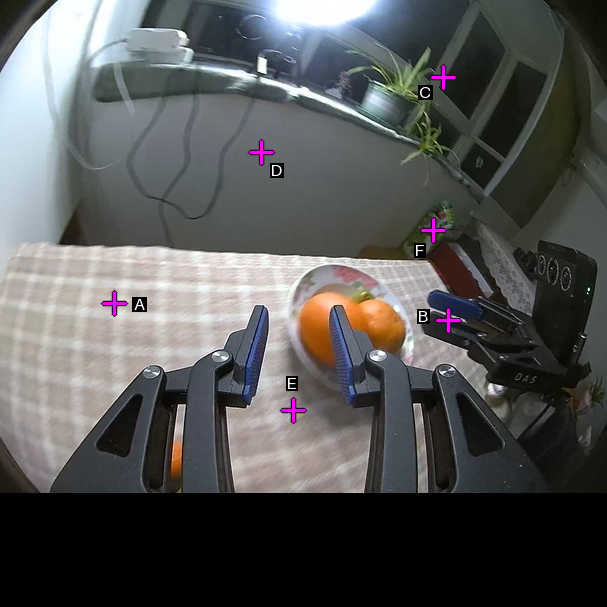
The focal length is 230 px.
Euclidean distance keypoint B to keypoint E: 167 mm
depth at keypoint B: 140 mm
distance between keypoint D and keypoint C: 1607 mm
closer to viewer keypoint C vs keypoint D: Keypoint D
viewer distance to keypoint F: 856 mm
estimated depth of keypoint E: 195 mm
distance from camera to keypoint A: 187 mm
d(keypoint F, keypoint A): 1019 mm
